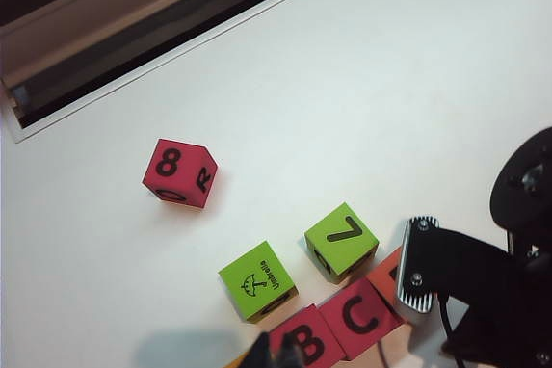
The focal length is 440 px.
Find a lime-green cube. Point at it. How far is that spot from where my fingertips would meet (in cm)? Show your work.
Where the fingertips would meet: at (273, 350), depth ≈ 9.5 cm
Lime-green cube: at (257, 280), depth ≈ 39.2 cm
Forward = object depth - fingertip depth = 39.2 - 9.5 = 29.7 cm
Right of the fingertips ≈ -4.4 cm
Down from the fingertips ≈ 5.7 cm
Straight-line distance = √(forward² + right² + down²) = √(29.7² + (-4.4)² + 5.7²) = 30.6 cm
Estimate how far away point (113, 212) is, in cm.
47.8
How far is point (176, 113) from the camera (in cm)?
52.3
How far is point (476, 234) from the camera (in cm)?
44.9
